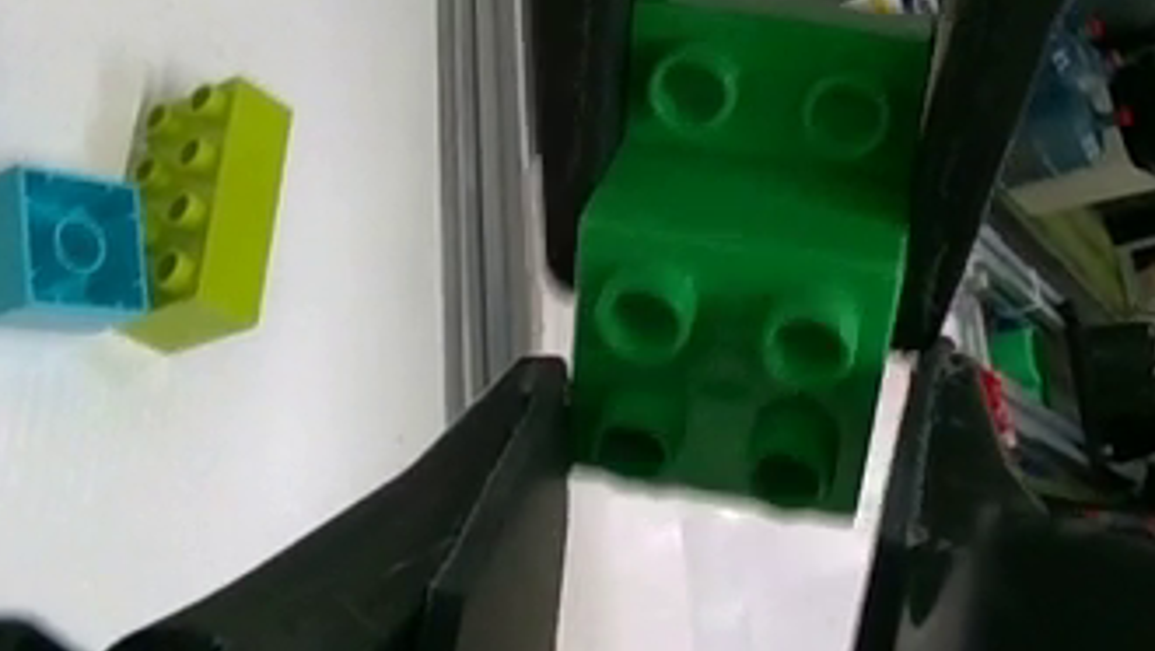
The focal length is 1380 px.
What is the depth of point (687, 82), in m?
0.14
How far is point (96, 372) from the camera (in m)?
0.32
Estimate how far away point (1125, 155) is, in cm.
427.2
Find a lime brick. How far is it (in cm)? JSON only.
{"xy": [208, 148], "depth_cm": 33.2}
